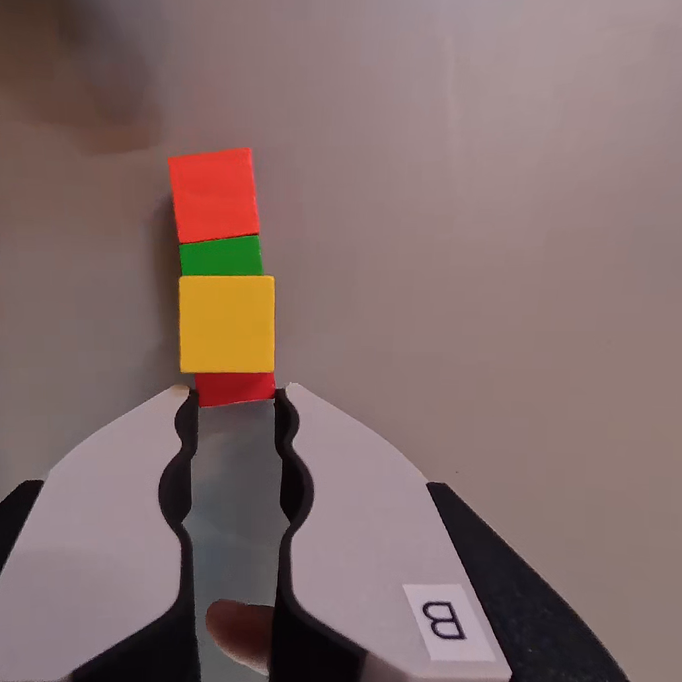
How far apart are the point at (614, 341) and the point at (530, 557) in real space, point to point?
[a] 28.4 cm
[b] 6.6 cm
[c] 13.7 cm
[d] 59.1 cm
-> b
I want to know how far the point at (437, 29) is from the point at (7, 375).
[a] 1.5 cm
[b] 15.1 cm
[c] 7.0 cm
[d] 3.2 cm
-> b
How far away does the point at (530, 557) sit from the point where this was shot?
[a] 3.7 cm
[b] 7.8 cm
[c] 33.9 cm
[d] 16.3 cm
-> d
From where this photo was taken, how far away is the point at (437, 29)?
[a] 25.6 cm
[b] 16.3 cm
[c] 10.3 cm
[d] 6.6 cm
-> b
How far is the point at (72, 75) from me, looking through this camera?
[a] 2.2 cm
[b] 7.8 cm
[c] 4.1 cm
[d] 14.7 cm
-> d
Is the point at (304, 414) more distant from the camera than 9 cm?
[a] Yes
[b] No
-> a
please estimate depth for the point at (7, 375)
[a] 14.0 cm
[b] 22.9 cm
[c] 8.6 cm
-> a
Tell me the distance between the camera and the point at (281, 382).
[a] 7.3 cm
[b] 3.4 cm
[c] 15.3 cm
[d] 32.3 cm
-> c
